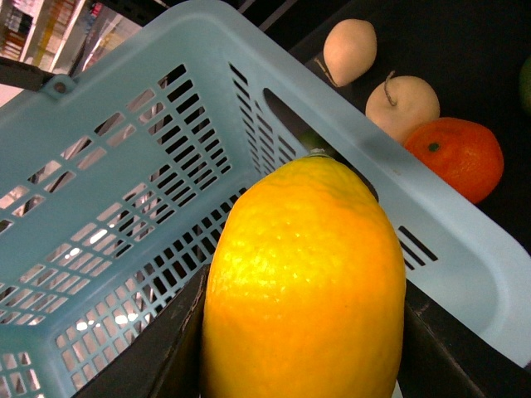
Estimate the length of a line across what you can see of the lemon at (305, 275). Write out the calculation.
True size ≈ 4.6 cm
Opposite edges: (209, 275), (404, 275)
Size in pixels = 404 − 209 = 195 px
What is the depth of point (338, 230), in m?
0.07
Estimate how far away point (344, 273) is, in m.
0.07
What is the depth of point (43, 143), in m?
0.22
